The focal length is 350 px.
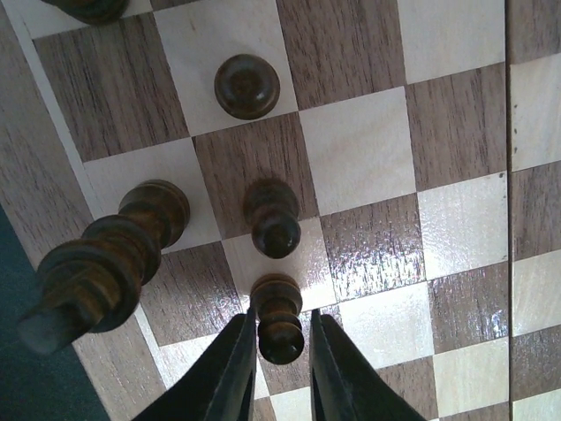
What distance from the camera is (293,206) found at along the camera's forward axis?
0.300 ft

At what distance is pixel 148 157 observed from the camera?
93 millimetres

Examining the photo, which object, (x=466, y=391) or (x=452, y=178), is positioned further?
(x=466, y=391)

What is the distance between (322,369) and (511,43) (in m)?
0.10

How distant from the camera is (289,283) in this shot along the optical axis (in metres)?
0.10

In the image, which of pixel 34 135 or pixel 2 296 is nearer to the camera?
pixel 34 135

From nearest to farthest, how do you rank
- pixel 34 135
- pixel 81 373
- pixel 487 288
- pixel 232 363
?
pixel 232 363
pixel 34 135
pixel 487 288
pixel 81 373

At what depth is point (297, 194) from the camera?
0.328 feet

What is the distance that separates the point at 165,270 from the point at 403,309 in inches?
3.05

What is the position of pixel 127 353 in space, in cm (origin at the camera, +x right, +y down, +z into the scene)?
(-4.9, 4.6, 11.1)

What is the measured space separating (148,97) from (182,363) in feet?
0.27

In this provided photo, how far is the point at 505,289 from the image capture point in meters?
0.12

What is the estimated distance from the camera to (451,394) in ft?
0.42

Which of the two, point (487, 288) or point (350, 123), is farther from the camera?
point (487, 288)

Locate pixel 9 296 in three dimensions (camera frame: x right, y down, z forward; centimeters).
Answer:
(-10.0, 3.2, 12.7)

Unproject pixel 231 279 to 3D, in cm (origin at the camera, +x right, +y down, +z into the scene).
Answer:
(-1.5, 2.1, 10.6)

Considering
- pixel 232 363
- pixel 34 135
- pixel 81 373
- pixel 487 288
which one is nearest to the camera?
pixel 232 363

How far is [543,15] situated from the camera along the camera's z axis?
90 mm

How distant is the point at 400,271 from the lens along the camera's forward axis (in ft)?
0.36

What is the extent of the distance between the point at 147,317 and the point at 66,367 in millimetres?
62

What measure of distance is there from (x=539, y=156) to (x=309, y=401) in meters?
0.11

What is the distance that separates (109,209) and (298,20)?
0.07m

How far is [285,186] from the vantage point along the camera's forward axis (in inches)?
3.75
